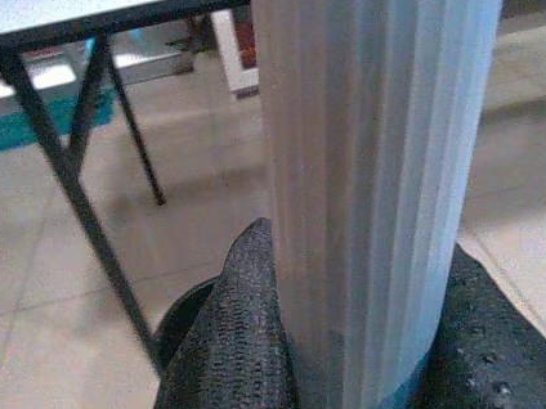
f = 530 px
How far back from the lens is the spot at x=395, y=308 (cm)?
The spot at x=395, y=308 sits about 5.9 cm away.
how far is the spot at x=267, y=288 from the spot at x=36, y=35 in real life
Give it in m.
roughly 0.650 m
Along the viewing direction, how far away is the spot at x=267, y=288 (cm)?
It's about 7.1 cm away.
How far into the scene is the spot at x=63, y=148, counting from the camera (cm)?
76.1 cm, roughly.
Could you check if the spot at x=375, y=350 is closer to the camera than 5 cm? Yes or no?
No
